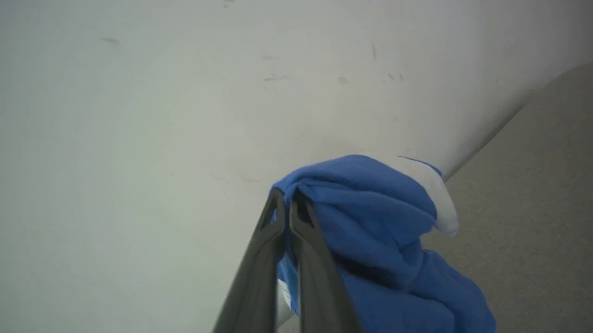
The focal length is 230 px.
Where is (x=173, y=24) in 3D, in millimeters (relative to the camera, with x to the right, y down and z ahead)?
(-119, -134, 217)

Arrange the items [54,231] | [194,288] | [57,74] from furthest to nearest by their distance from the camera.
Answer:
[194,288] > [54,231] > [57,74]

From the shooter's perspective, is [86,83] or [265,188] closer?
[86,83]

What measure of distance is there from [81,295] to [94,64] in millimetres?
331

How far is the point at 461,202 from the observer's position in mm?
386

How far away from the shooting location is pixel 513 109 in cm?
51.7

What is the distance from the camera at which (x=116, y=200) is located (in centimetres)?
26.8

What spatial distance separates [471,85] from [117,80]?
54.8 centimetres

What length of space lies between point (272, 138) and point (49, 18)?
247 mm

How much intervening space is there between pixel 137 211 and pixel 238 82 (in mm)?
208

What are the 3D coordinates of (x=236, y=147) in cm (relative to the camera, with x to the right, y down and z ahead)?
(-7.7, -1.6, 29.4)

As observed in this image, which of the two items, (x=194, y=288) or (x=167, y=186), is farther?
(x=194, y=288)

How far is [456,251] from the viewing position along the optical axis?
333mm

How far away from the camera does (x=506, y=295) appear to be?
0.870 feet

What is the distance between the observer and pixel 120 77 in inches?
8.36

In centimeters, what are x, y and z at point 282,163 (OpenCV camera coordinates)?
(-1.9, 0.4, 33.4)

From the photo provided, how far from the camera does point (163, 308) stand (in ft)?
1.258

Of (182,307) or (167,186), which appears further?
(182,307)

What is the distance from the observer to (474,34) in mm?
358

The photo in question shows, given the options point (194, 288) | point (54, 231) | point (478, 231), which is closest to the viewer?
point (54, 231)

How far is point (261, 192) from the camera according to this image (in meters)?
0.345

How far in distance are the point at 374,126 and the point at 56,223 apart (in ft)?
1.463

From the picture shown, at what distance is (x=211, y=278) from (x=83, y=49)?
14.57 inches
